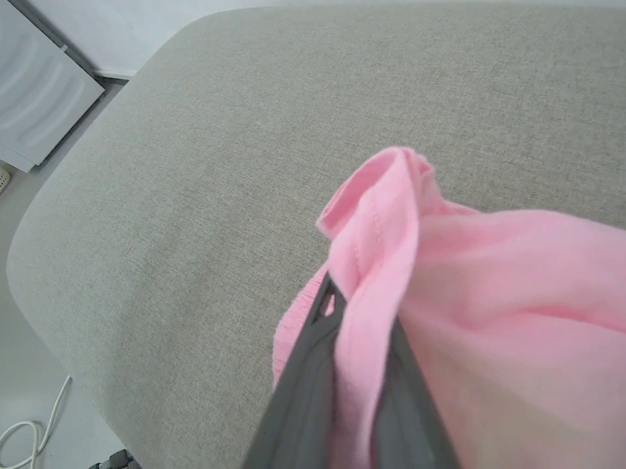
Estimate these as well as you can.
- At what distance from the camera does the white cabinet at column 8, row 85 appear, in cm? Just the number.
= 128.3
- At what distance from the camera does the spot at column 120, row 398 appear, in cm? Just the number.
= 24.4
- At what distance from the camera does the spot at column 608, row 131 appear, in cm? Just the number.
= 16.8
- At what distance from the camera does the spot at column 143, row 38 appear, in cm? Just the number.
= 103.1
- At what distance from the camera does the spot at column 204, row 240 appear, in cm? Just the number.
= 25.7
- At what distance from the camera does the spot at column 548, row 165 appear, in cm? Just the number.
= 17.2
